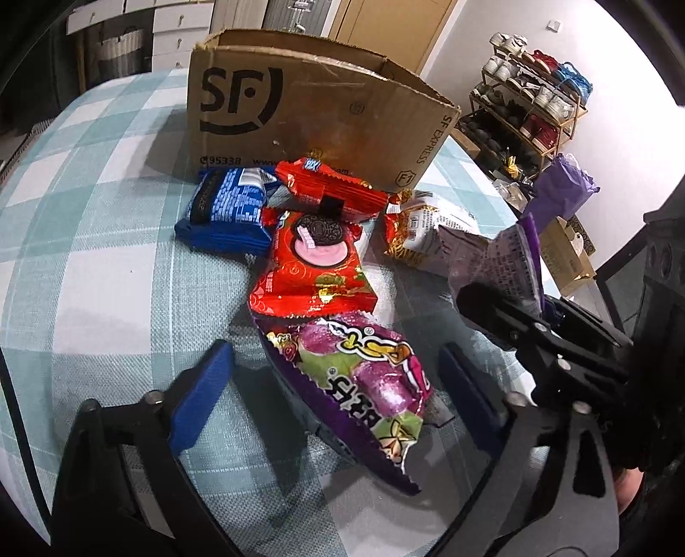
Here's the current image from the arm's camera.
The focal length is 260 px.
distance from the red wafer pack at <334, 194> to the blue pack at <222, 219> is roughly 6 cm
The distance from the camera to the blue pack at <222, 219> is 14 cm.
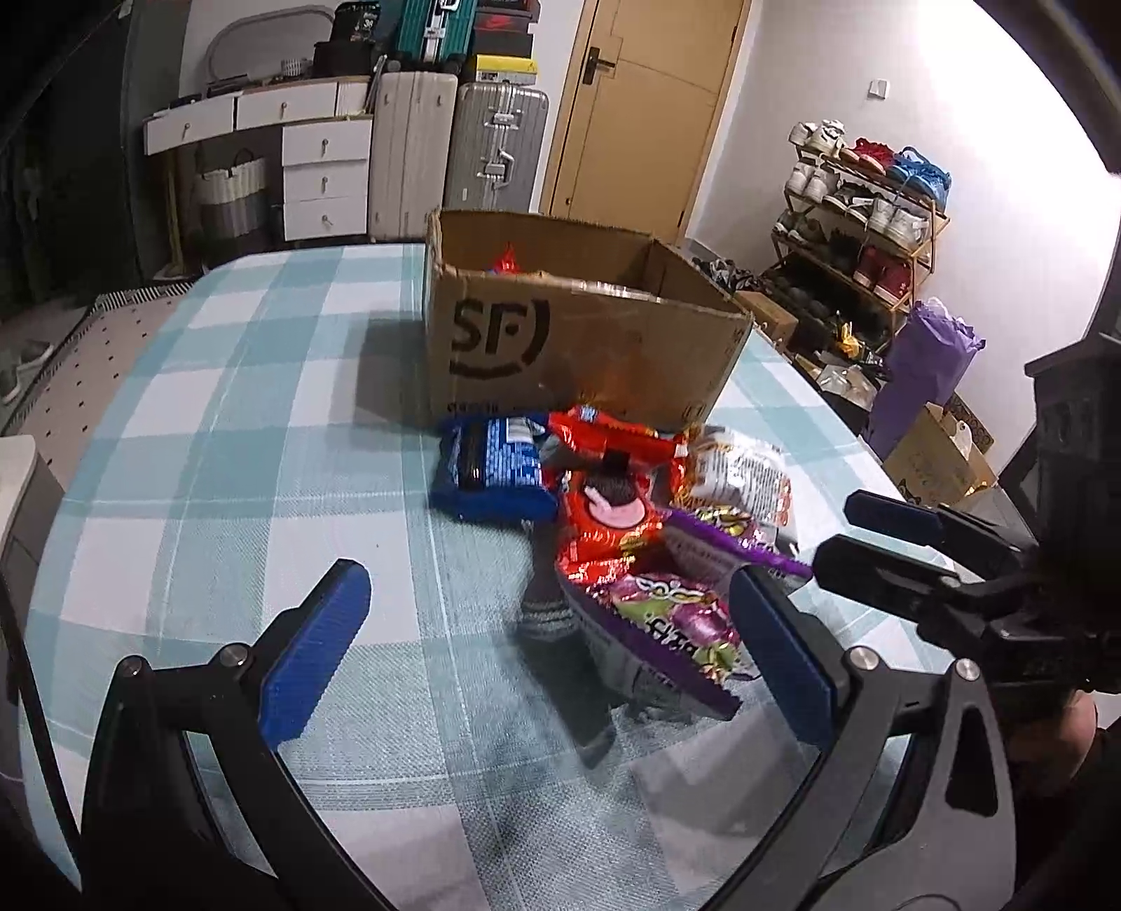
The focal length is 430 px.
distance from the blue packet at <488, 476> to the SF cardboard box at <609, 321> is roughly 11 cm
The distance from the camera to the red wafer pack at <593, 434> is 22 cm.
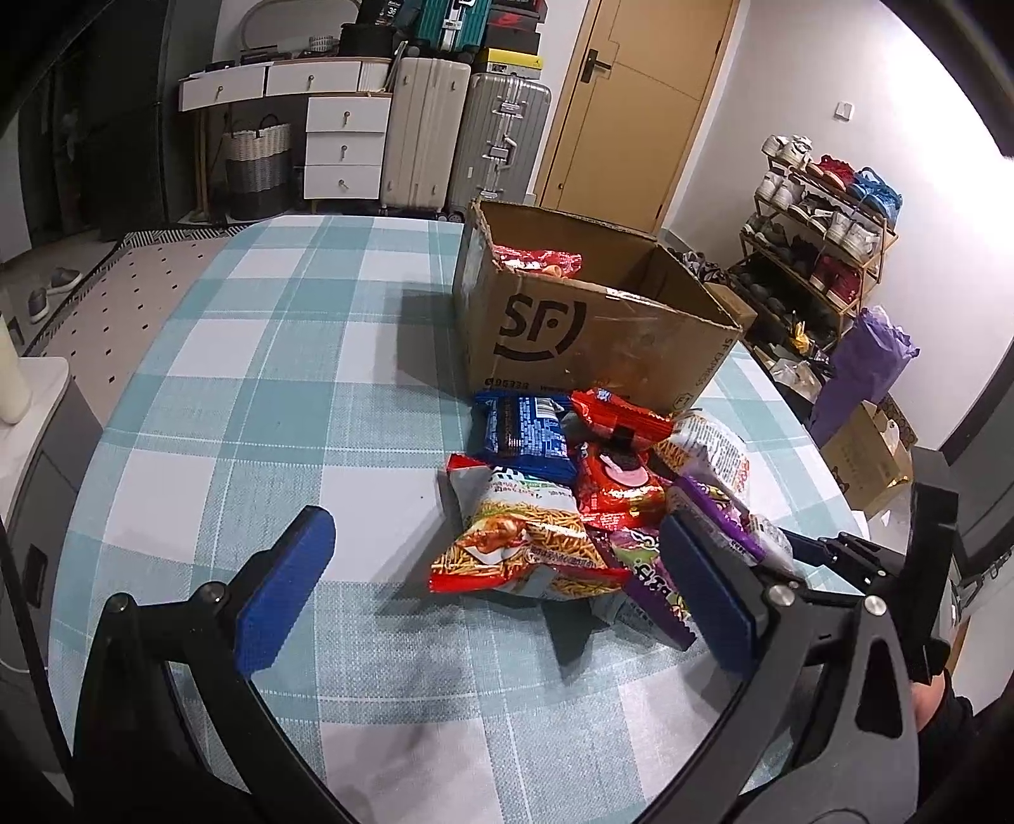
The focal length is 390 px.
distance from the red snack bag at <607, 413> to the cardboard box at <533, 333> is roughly 7 cm
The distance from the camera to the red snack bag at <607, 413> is 24 cm.
